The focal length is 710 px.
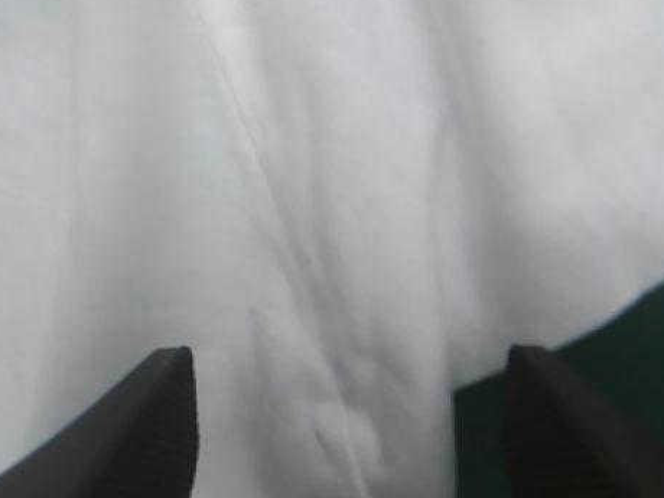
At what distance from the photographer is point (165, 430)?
0.347 ft

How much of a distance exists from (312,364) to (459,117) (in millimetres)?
56

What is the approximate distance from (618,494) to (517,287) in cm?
5.6

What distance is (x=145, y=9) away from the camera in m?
0.137

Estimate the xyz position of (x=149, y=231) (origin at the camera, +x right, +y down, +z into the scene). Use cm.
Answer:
(-3.7, -0.4, 14.6)

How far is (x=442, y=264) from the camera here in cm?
13.4

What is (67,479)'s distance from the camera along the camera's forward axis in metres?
0.081

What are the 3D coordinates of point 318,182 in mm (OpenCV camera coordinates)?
(-3, -13, 133)

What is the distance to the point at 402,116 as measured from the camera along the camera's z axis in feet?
0.419

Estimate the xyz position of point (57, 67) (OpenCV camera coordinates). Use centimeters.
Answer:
(-5.6, -3.7, 14.5)

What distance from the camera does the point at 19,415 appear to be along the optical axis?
166mm

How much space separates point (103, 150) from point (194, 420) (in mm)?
59

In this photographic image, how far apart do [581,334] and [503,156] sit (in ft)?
0.115

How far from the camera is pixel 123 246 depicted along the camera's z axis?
148 mm

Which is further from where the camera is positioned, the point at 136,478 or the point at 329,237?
the point at 329,237

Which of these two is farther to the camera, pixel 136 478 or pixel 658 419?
pixel 658 419

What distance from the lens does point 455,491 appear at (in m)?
0.145

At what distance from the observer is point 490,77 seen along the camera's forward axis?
4.85 inches

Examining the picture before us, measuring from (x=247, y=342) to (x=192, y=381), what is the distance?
0.087 ft

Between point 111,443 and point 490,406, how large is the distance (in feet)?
0.248
